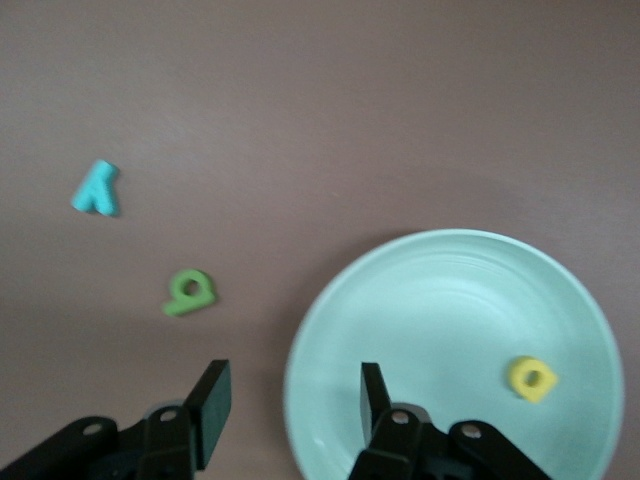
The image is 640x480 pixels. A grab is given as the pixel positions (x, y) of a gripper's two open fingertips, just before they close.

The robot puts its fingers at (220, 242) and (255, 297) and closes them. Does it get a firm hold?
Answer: No

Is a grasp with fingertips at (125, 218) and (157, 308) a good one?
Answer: No

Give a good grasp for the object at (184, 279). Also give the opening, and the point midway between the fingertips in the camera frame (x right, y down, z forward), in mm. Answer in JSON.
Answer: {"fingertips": [[176, 245], [212, 332]], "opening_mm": 61, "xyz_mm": [-82, 30, 248]}

